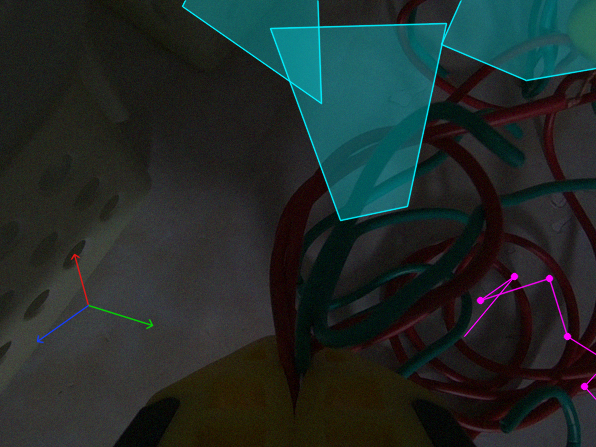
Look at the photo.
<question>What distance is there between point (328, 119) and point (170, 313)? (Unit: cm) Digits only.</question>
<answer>8.6</answer>
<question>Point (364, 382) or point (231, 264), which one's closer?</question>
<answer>point (364, 382)</answer>
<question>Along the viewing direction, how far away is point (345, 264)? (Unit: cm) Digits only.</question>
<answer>12.6</answer>
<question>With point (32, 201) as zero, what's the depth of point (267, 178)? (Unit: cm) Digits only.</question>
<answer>6.4</answer>
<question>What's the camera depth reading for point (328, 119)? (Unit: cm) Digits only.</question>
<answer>13.4</answer>
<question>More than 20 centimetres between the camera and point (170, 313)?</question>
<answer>No</answer>
